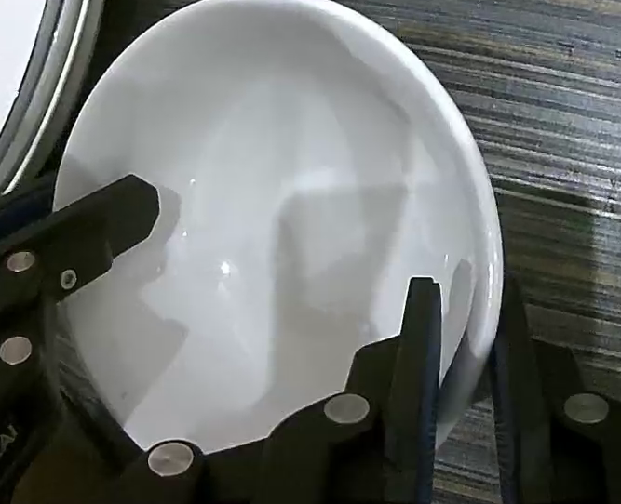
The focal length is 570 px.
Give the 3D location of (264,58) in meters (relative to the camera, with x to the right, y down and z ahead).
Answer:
(-0.012, -0.044, 0.127)

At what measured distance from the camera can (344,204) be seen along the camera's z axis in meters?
0.14

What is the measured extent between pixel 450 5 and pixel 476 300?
96 millimetres

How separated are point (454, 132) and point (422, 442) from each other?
0.05 meters

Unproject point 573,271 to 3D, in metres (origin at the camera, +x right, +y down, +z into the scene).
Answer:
(0.068, 0.007, 0.139)

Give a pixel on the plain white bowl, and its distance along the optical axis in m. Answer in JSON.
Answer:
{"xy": [274, 209], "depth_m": 0.151}

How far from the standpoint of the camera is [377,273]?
5.63 inches

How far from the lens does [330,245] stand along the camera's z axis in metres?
0.15

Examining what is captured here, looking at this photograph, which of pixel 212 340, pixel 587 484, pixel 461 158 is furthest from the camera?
pixel 212 340

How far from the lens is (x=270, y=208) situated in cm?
15.1

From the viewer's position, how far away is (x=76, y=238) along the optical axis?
123mm

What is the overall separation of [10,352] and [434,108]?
0.09m

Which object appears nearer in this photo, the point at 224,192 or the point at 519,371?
the point at 519,371

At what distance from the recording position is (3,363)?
0.292 feet

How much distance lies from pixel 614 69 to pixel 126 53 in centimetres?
12.5

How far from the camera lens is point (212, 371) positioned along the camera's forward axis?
151 mm

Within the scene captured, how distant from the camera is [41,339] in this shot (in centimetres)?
9.7

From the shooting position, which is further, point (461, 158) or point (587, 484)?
point (461, 158)
